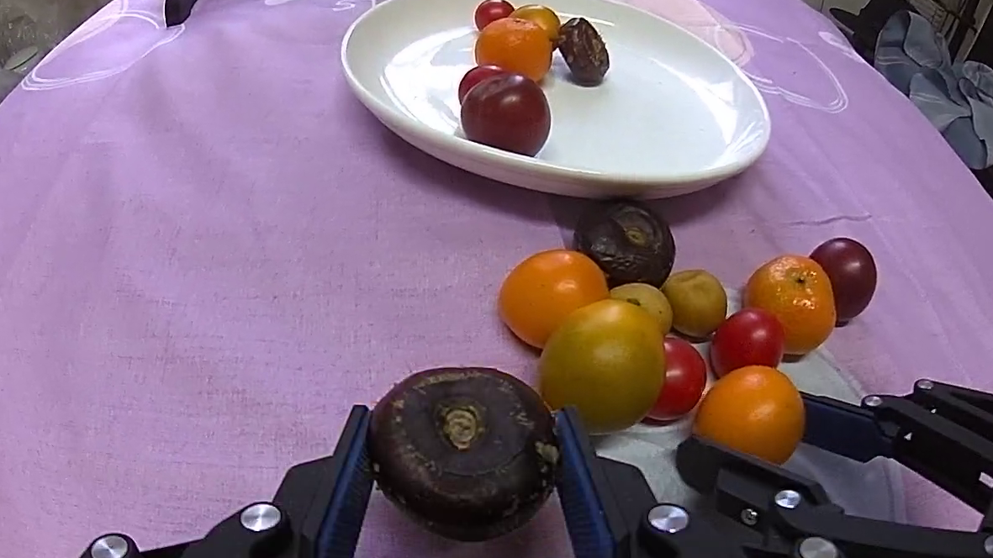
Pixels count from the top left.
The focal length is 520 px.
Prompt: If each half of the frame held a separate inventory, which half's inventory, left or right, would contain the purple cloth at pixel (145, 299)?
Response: left

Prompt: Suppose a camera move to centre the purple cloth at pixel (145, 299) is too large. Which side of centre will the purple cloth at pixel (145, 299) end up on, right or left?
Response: right

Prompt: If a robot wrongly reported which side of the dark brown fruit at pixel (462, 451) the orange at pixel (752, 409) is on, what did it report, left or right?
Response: left

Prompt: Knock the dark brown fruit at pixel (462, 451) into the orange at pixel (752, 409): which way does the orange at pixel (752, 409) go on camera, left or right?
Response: right

